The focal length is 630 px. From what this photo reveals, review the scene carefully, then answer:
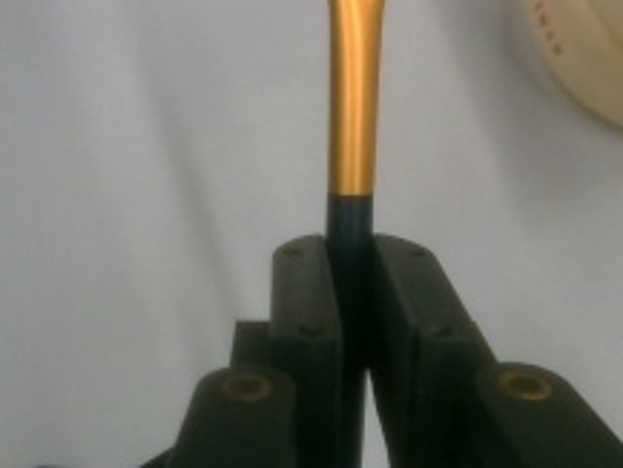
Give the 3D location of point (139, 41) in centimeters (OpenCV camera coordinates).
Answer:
(-5.7, -6.3, 20.4)

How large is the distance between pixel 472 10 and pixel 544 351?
118mm

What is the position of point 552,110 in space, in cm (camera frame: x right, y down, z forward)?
(8.2, -4.2, 21.5)

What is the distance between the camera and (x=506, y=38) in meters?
0.218

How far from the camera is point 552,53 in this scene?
0.199 m

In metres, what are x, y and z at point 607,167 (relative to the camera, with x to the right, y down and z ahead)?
(0.099, -0.022, 0.214)

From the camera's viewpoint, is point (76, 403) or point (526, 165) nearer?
point (76, 403)

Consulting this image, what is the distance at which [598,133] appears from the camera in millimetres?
215

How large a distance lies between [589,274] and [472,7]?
9.9cm

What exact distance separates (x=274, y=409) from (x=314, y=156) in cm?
14.7

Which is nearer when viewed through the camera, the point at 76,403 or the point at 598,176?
the point at 76,403

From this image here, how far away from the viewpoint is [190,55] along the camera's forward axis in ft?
0.672

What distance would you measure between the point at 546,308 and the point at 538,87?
75 millimetres

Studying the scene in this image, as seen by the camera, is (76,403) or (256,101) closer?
(76,403)

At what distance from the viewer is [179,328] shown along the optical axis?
0.627ft

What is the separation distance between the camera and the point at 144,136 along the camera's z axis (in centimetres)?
19.9

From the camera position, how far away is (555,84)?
0.711 feet

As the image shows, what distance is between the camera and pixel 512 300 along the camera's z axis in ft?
0.667

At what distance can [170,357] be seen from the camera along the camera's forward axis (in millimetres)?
190

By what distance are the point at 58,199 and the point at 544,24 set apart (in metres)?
0.161

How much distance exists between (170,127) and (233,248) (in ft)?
0.145
